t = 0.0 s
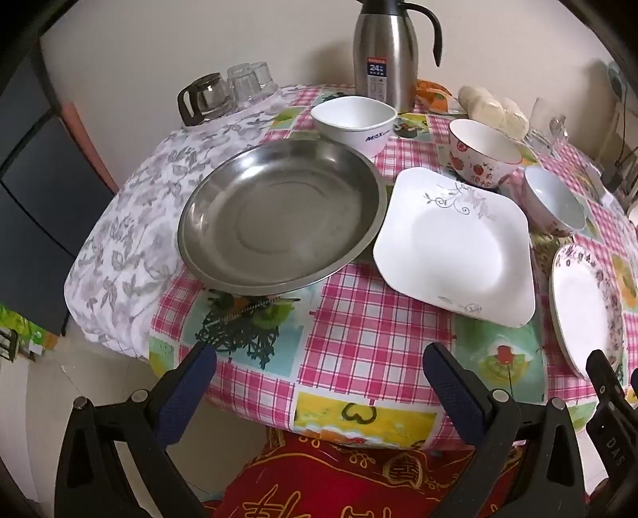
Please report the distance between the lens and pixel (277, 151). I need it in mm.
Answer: 305 mm
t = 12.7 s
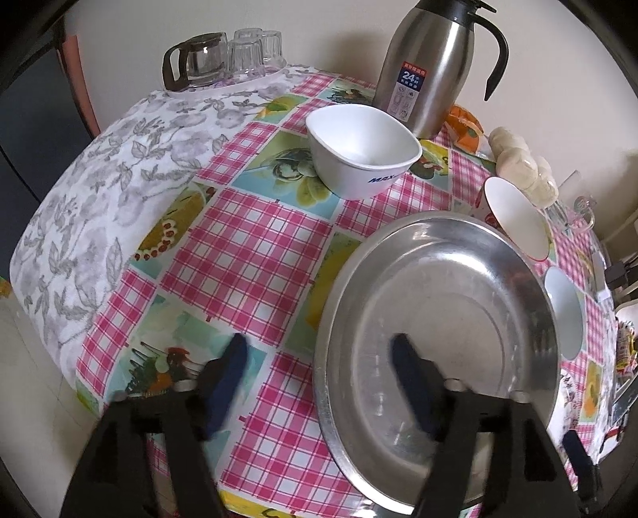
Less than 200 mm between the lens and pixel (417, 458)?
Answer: Yes
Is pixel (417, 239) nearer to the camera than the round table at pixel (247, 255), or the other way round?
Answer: Pixel (417, 239)
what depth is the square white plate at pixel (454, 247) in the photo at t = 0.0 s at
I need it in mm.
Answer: 224 mm
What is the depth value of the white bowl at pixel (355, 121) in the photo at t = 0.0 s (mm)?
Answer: 335 mm
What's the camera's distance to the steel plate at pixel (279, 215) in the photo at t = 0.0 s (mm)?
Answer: 276 mm
